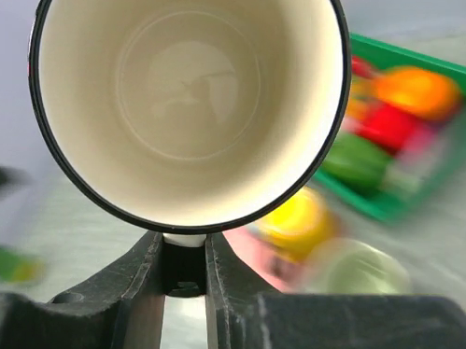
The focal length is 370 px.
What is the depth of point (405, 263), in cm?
44.9
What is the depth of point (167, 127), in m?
0.135
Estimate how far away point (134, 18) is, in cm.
12.0
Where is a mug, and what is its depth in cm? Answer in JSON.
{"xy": [190, 85], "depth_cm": 13.3}
